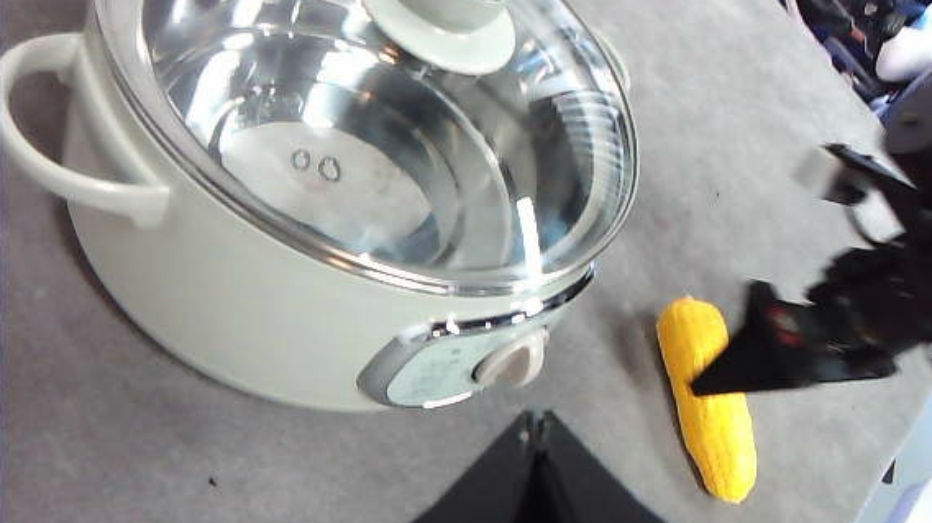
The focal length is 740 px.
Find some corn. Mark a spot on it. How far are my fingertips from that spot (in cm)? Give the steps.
Where the fingertips would meet: pixel (535, 436), depth ≈ 13.3 cm
Corn: pixel (708, 420), depth ≈ 46.4 cm
Forward = object depth - fingertip depth = 46.4 - 13.3 = 33.1 cm
Right of the fingertips ≈ 10.7 cm
Down from the fingertips ≈ 5.7 cm
Total distance = √(forward² + right² + down²) = √(33.1² + 10.7² + 5.7²) = 35.3 cm
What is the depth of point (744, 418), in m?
0.470
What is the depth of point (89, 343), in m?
0.335
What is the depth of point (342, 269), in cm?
26.0
